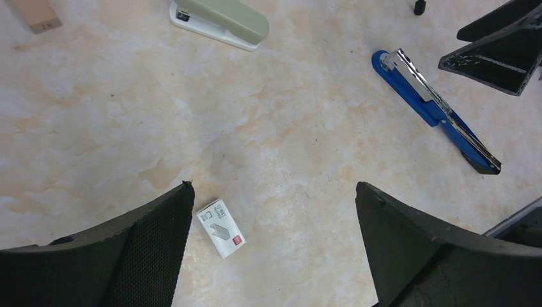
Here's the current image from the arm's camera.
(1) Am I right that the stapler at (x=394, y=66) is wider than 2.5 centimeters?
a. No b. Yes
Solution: b. Yes
